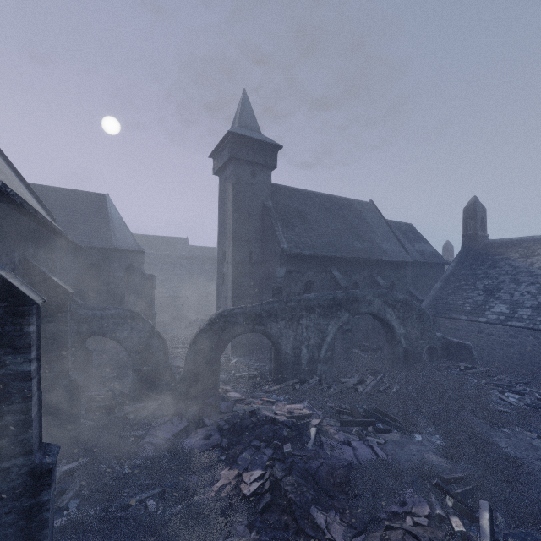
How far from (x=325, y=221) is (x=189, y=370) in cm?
1561

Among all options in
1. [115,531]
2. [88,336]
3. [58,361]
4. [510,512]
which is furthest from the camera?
[88,336]

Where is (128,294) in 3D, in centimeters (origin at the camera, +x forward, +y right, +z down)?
(2208, -1163, 197)

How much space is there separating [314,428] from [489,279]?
19.4m

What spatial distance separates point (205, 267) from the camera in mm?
42125

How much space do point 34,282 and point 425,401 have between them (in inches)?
593

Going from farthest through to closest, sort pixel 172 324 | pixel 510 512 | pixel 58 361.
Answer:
pixel 172 324 > pixel 58 361 > pixel 510 512

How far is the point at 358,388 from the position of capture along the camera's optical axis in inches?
484

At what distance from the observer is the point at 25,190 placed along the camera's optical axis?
10672 millimetres

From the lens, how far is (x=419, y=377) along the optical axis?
14680 mm

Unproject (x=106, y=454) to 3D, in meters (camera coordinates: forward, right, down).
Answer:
(7.97, -4.82, 5.42)

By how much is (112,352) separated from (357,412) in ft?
49.2

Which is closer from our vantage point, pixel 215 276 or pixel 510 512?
pixel 510 512

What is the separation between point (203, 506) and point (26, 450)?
3.65m

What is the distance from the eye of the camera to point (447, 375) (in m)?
15.0

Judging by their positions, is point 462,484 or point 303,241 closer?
point 462,484

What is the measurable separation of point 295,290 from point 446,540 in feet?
44.4

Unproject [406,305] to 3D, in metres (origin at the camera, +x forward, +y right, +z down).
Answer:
(16.52, 8.28, 2.14)

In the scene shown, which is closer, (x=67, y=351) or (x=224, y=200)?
(x=67, y=351)

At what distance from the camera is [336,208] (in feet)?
78.9

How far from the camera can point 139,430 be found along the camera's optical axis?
30.7 feet

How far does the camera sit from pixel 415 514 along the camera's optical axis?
18.9 feet

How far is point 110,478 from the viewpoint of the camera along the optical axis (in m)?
6.79
